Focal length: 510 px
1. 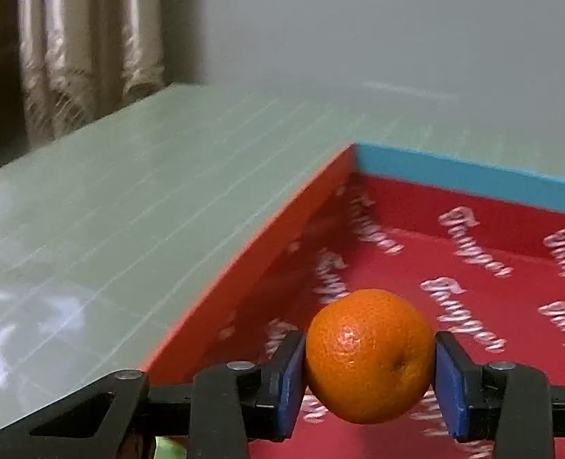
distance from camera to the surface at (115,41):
691 mm
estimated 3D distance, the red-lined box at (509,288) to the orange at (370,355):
193 mm
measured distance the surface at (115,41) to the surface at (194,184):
409 mm
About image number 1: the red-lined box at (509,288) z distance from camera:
281 mm
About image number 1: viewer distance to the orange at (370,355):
124 mm
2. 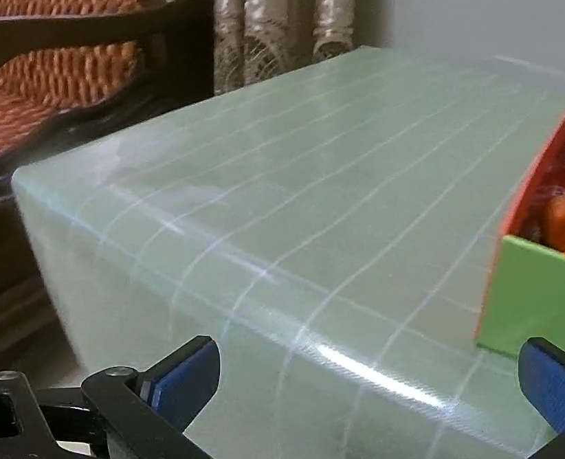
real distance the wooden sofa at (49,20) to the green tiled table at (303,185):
480 mm
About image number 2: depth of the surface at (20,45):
580 mm
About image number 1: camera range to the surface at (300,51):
652 mm
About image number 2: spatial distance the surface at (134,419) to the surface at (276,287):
173 mm
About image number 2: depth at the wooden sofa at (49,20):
594 mm
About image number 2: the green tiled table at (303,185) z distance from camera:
345 mm
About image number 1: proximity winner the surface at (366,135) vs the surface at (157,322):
the surface at (157,322)
